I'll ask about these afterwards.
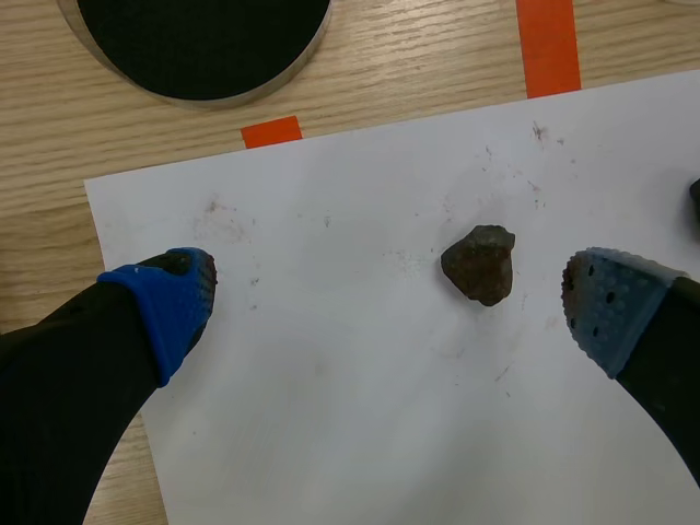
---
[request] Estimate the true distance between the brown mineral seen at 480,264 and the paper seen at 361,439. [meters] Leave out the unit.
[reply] 0.081
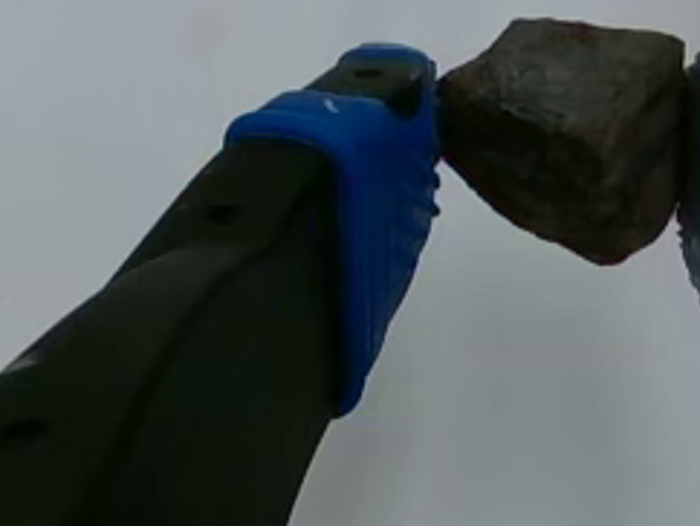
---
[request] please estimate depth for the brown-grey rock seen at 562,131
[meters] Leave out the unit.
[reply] 0.118
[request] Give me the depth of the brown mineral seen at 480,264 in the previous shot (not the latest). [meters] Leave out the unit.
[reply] 0.143
